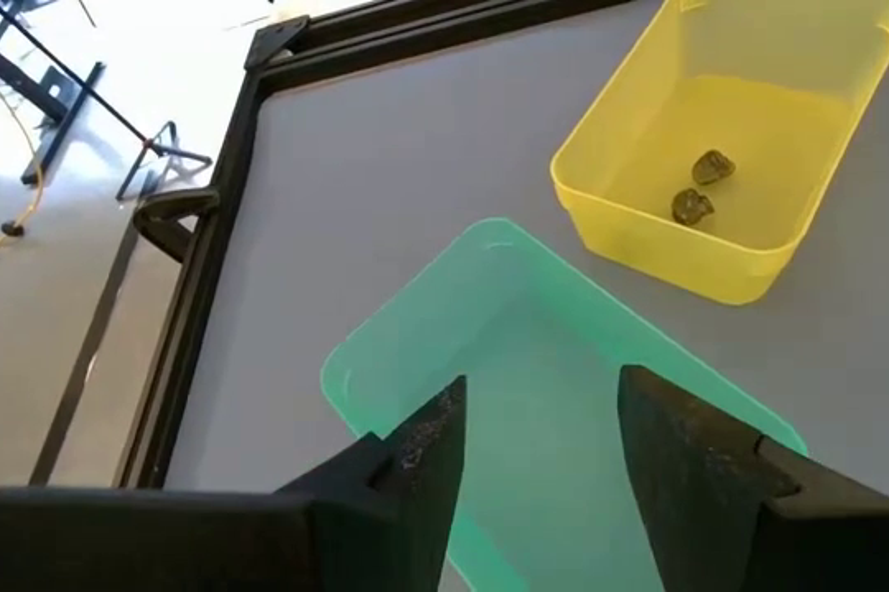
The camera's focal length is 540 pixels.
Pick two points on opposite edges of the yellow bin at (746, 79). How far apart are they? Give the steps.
True size ~ 13.8 cm
Edges: (624, 61), (835, 166)
Size in pixels = sqrt((835 - 624)**2 + (166 - 61)**2) = 236 px
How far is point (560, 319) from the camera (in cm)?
30.8
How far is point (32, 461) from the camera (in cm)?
146.9
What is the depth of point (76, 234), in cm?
190.6
